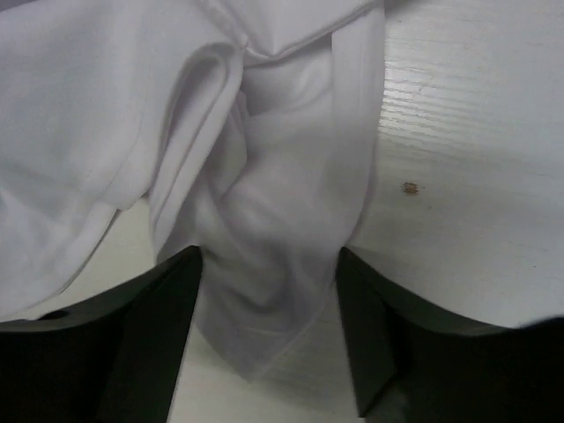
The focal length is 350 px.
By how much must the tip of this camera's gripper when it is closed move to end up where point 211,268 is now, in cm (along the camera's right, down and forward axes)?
(-2.5, 0.6, 0.2)

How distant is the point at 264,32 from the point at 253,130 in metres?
0.036

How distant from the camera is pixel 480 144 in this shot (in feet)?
0.433

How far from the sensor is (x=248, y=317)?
0.159 metres

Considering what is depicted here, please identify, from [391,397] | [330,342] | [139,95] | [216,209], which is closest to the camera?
[391,397]

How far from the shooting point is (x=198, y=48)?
3.85 inches

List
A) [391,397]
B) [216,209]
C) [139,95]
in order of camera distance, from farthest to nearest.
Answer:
[216,209] > [139,95] > [391,397]

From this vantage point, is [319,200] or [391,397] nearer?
[391,397]

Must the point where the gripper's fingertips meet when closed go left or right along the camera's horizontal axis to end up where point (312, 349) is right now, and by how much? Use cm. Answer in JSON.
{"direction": "right", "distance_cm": 2.0}

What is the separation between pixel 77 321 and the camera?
0.224 feet

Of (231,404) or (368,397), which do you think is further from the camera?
(231,404)

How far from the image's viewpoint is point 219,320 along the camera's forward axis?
162mm

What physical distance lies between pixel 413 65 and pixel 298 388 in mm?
152

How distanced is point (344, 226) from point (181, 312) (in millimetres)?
72

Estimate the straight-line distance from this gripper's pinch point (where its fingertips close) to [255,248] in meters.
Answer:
0.007

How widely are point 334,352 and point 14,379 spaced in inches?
5.24

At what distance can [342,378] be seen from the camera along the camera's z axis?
0.162m

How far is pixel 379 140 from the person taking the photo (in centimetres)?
13.8

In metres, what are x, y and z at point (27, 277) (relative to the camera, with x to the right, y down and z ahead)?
(-0.138, 0.033, 0.184)

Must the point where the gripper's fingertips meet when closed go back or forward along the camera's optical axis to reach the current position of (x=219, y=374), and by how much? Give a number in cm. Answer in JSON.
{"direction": "forward", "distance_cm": 2.5}

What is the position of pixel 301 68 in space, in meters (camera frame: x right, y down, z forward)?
(0.008, -0.059, 0.137)

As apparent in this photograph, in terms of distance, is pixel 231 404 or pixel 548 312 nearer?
pixel 548 312

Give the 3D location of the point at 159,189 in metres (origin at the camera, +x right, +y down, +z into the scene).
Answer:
(-0.043, -0.010, 0.120)

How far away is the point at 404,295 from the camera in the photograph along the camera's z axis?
0.303 ft

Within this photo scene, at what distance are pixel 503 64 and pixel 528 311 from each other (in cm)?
9.8

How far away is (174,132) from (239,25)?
1.83 inches

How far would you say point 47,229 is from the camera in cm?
17.5
